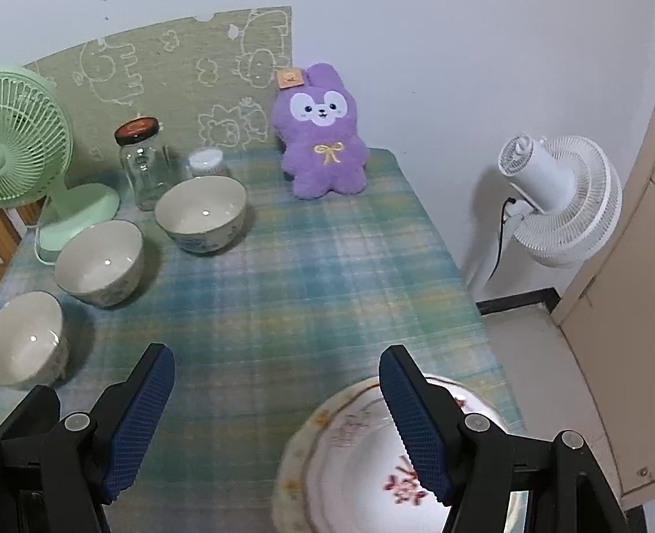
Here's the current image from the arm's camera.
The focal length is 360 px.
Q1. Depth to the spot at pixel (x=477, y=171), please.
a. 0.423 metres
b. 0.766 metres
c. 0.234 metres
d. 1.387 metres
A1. b.

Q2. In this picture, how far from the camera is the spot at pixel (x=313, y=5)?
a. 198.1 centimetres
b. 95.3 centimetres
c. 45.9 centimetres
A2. c.

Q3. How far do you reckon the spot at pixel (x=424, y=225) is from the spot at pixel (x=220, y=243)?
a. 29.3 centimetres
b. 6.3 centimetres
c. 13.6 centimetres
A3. a.

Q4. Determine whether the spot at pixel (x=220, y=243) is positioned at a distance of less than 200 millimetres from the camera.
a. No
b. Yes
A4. a.

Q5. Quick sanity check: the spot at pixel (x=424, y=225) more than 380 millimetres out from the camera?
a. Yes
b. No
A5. a.

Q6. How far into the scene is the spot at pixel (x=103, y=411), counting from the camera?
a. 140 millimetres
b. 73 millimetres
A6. b.

